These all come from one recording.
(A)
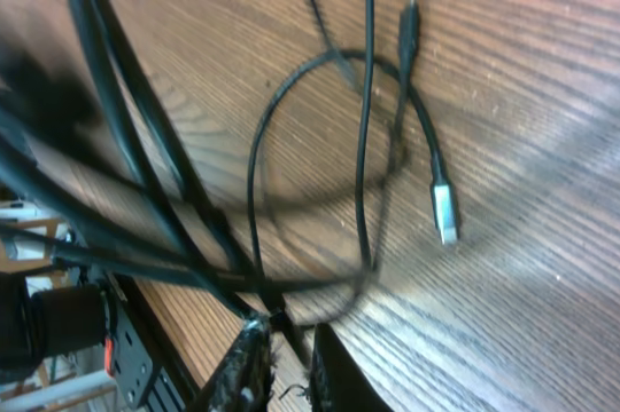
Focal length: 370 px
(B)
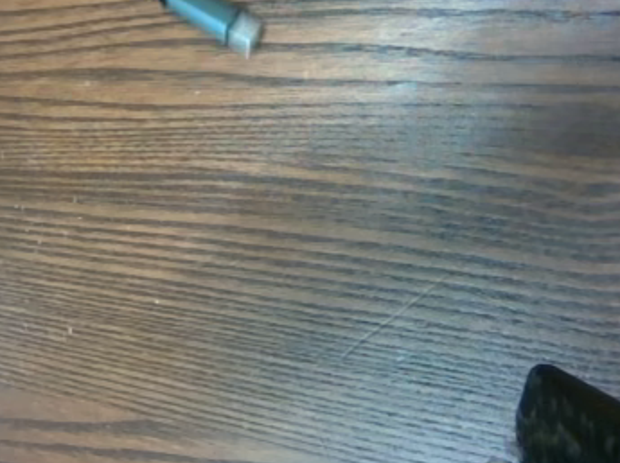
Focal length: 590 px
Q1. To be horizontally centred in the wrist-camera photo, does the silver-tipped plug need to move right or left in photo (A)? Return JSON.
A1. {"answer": "left"}

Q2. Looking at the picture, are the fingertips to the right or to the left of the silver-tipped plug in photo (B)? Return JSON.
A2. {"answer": "right"}

